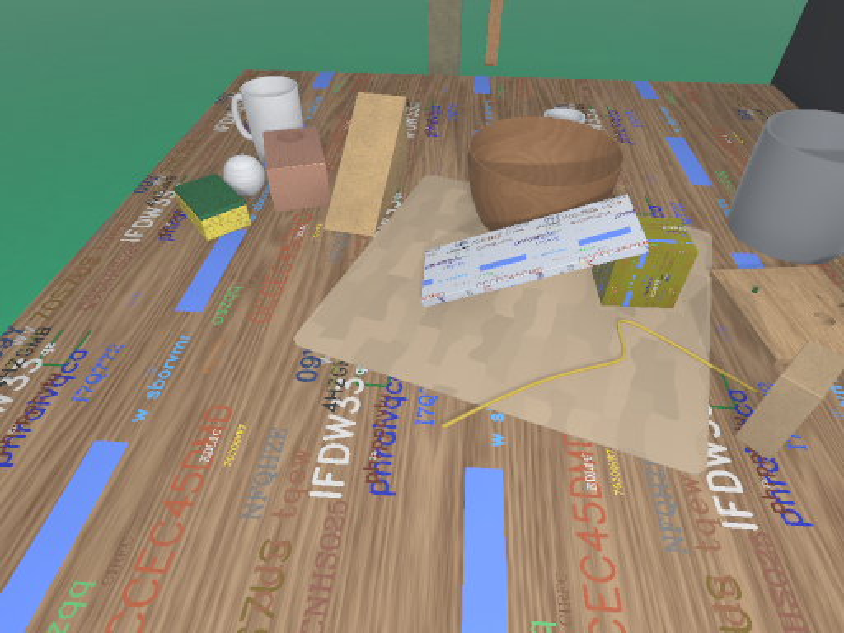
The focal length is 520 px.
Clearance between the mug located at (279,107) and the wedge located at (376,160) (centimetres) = 9.9
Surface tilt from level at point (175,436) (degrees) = 0
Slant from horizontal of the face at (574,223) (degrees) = 21
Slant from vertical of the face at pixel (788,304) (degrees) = 90
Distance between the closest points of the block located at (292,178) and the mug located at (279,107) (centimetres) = 1.1
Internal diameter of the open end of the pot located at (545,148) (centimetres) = 18.7
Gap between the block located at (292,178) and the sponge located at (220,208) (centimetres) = 3.9
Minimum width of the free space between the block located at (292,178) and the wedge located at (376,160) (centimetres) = 1.1
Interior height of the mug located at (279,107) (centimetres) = 10.0
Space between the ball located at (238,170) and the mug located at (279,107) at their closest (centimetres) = 5.3
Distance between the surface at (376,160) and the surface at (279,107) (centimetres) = 17.7
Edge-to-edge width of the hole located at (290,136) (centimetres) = 3.9
